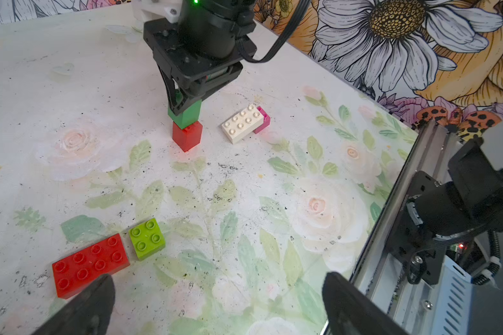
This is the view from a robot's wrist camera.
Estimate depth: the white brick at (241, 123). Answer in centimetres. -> The white brick at (241, 123) sits about 34.9 centimetres away.
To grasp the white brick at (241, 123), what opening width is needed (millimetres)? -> About 38 millimetres.
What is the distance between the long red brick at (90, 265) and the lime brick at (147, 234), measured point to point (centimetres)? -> Around 5.8 centimetres.
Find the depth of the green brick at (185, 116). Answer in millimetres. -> The green brick at (185, 116) sits about 285 millimetres away.
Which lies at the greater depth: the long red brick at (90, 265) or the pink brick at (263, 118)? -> That would be the pink brick.
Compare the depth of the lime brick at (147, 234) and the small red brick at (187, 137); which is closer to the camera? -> Closer: the lime brick
